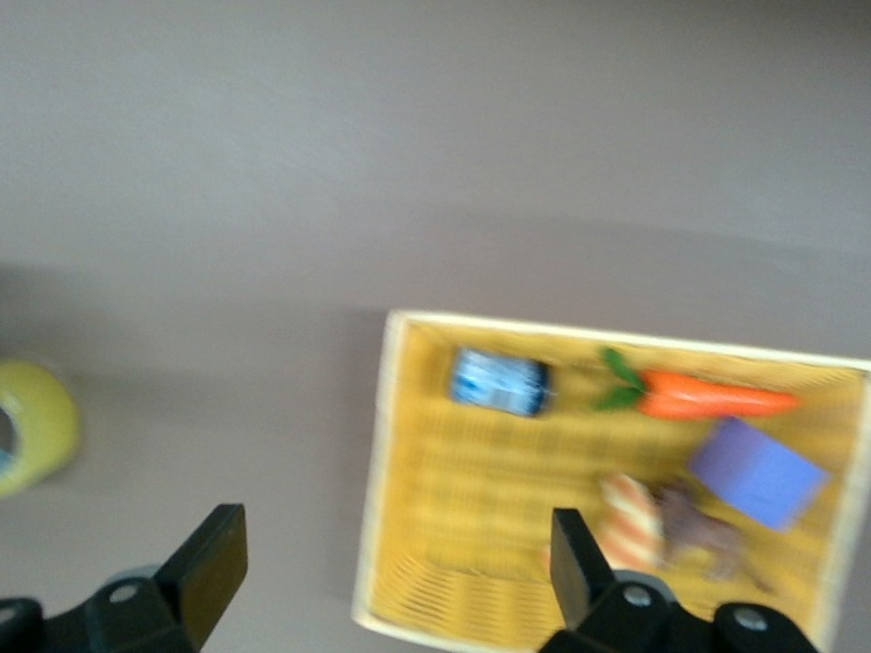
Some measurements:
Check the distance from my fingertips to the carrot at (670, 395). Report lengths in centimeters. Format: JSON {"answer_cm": 33.7}
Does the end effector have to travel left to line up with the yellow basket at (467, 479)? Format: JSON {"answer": false}
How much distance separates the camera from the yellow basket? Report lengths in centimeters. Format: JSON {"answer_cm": 48.6}
